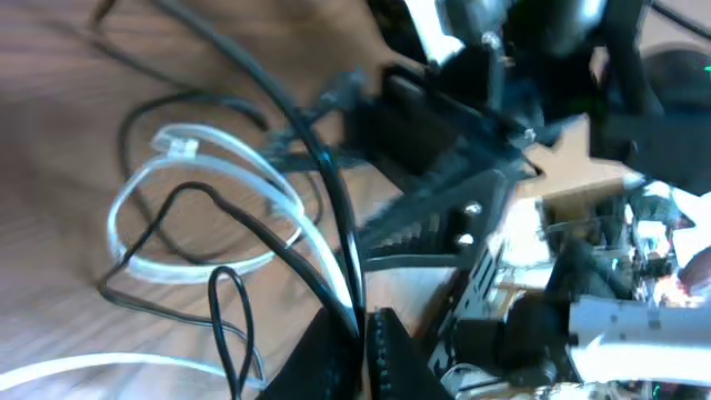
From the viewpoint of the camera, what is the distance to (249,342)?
28.3 cm

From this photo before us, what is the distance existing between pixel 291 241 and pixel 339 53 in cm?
25.1

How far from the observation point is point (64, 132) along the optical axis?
0.222 m

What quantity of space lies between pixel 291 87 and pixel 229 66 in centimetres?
7.0

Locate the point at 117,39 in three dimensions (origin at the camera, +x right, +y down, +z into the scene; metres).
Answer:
(-0.173, -0.116, 0.257)

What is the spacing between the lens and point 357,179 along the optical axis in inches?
16.56

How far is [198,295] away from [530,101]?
25.5 cm

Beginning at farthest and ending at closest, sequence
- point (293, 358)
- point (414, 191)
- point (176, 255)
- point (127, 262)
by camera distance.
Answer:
point (176, 255), point (127, 262), point (414, 191), point (293, 358)

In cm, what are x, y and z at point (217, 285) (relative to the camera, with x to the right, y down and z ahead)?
(-10.7, 6.4, 27.4)

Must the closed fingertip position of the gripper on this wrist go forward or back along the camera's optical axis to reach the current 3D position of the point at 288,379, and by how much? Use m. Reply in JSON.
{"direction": "back", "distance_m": 0.035}

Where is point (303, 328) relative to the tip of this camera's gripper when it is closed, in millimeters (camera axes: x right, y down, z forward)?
(-48, 81, 229)

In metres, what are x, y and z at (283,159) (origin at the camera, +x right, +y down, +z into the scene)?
(-0.044, -0.024, 0.211)

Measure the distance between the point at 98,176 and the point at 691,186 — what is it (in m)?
0.344

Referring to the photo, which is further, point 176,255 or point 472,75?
point 176,255

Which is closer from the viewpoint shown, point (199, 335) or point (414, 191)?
point (414, 191)

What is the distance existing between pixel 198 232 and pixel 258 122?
0.118m

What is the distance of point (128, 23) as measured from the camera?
265 mm

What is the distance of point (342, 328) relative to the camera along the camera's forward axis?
8.2 cm

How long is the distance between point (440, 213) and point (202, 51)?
0.261m

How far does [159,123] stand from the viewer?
26.7 centimetres

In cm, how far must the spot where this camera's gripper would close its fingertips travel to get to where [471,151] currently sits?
8.7

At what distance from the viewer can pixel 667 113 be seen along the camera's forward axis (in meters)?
0.176

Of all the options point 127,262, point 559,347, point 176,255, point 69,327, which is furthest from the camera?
point 559,347

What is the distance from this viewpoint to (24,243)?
0.199m

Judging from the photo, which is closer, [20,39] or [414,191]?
[414,191]

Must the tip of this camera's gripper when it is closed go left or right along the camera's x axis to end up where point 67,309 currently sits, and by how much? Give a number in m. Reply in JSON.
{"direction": "left", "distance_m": 0.167}

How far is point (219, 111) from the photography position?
306 mm
